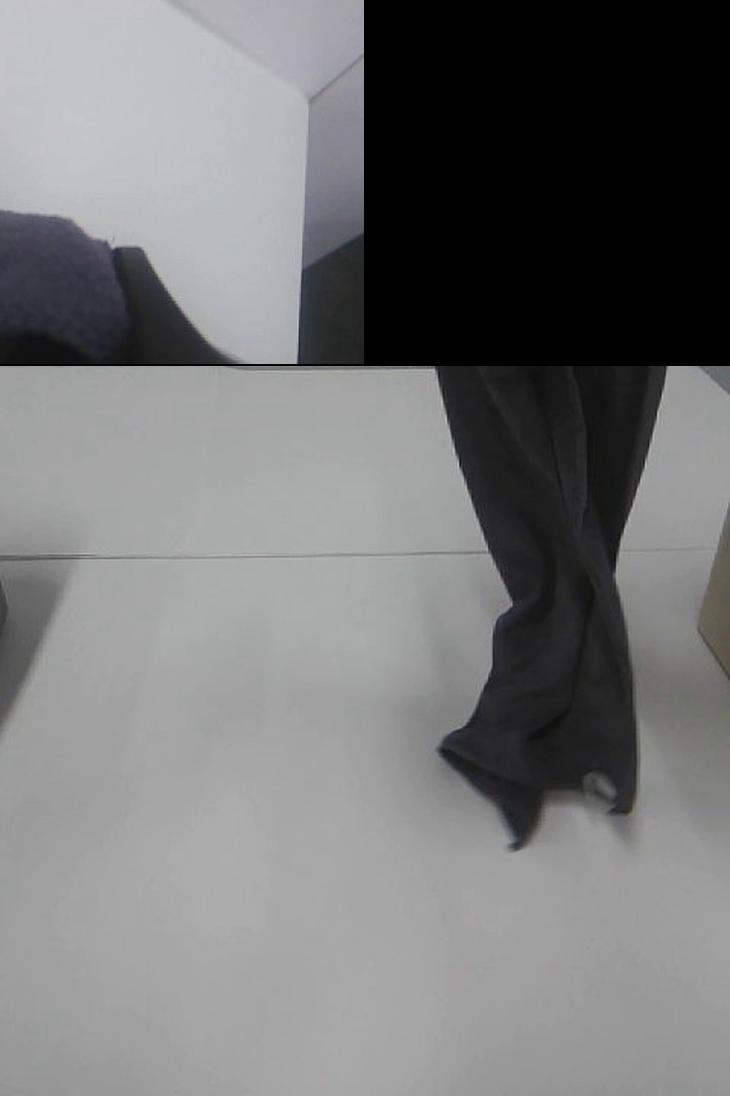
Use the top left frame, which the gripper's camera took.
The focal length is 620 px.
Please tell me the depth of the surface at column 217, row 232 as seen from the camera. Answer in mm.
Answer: It's about 772mm away.
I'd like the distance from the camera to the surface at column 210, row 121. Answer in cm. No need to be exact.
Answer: Its depth is about 86cm.
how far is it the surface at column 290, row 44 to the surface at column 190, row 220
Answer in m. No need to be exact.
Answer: Straight line: 0.38m.
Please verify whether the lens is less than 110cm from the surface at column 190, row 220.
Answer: Yep
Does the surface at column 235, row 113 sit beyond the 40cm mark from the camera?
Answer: Yep
